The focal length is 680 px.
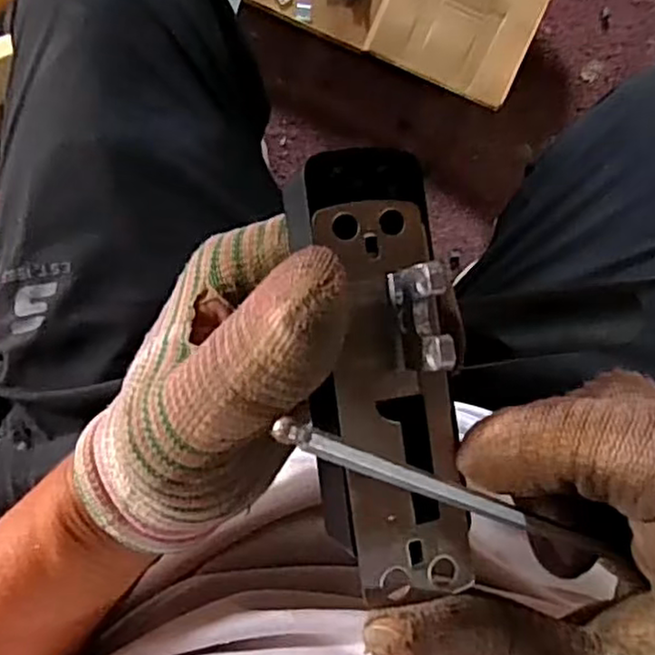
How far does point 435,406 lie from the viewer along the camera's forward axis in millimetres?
164

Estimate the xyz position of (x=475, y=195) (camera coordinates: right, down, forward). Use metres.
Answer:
(0.196, -0.178, 0.893)

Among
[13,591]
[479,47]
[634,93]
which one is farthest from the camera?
[479,47]

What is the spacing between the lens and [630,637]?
157mm

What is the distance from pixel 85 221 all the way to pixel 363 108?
1.938ft

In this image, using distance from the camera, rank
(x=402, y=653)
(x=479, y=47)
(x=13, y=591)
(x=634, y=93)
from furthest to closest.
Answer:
(x=479, y=47) > (x=634, y=93) > (x=13, y=591) > (x=402, y=653)

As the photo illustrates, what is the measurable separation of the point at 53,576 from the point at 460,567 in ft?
0.44

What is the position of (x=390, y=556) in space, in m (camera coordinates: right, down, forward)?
(0.015, 0.053, 0.160)

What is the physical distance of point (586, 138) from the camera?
489 millimetres

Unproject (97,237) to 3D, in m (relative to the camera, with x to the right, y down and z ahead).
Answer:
(-0.118, -0.047, 0.343)

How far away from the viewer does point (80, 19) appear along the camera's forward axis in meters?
0.36

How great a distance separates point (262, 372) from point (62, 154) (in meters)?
0.25

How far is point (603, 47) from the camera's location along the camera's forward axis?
86.6 cm

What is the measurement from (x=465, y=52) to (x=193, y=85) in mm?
540

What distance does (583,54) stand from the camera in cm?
86.4

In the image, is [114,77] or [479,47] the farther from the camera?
[479,47]

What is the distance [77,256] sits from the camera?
1.119 feet

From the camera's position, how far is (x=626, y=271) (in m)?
0.41

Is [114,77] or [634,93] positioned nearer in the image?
[114,77]

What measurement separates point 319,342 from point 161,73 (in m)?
0.28

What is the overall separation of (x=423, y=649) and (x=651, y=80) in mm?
471

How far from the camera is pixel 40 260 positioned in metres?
0.34
